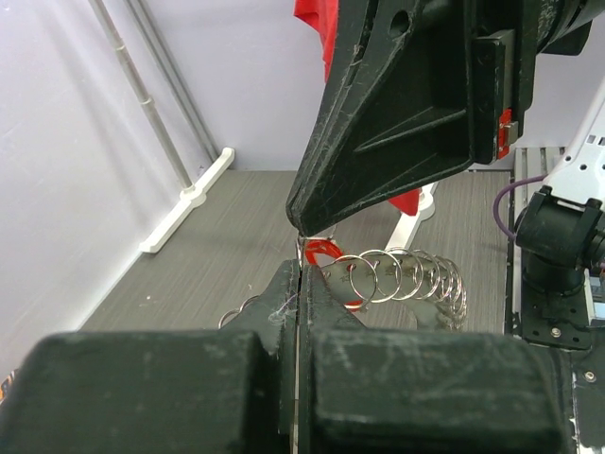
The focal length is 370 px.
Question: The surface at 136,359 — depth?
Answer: 33 millimeters

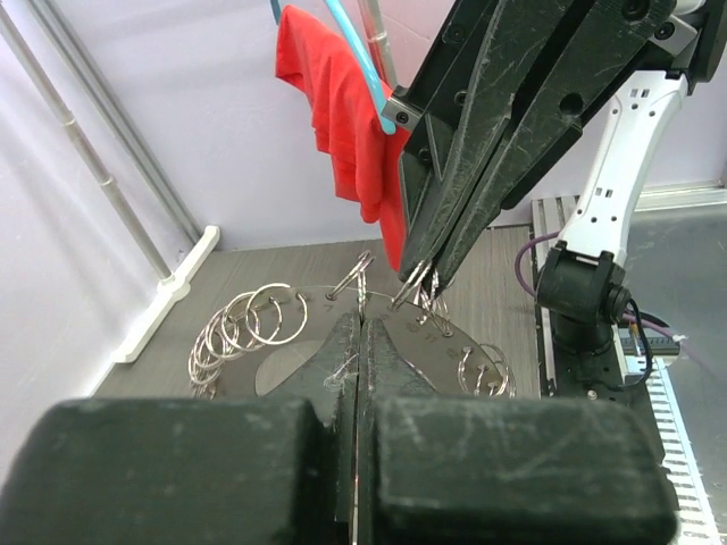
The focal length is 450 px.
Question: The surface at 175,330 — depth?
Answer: 800 millimeters

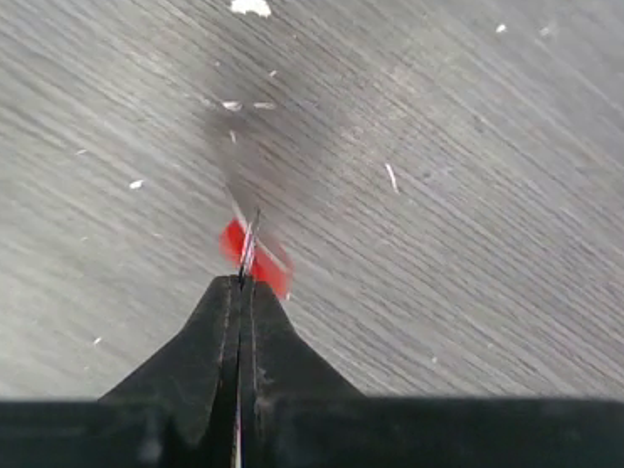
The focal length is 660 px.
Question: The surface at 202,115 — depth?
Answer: 187 millimeters

